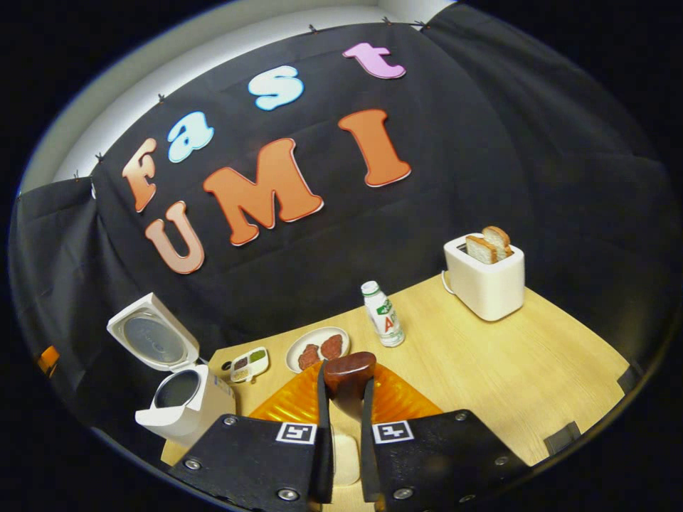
If I'm looking through this camera, how far away is the plate at (317, 348)? Don't guess: give "skip" if it isn't shown.
Approx. 62.0 cm
depth from camera for the spot at (509, 194)
Approx. 69.2 cm
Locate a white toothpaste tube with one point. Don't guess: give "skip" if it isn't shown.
skip
Estimate depth: the small sectioned tray. Don't guess: give "skip" if it isn't shown.
Approx. 63.7 cm
Can you see the small bottle? (yes/no)
Yes
Point to a white toaster, then give the depth in cm. Don't guess: give "skip" if it isn't shown.
(484, 280), 37.9 cm
